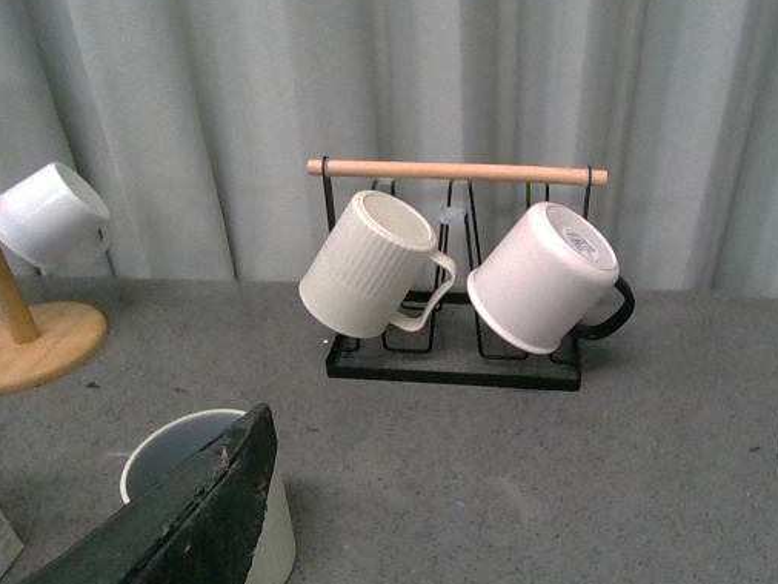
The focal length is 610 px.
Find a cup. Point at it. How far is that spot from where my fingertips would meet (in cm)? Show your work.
Where the fingertips would meet: at (513, 420), depth ≈ 10.0 cm
Cup: at (369, 260), depth ≈ 46.4 cm
Ahead = object depth - fingertip depth = 46.4 - 10.0 = 36.4 cm
Right of the fingertips ≈ -8.0 cm
Down from the fingertips ≈ -3.9 cm
Distance = sqrt(ahead^2 + right^2 + down^2) = sqrt(36.4^2 + (-8.0)^2 + (-3.9)^2) = 37.5 cm
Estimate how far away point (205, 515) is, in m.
0.08
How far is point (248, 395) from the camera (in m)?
0.53
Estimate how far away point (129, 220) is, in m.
0.66
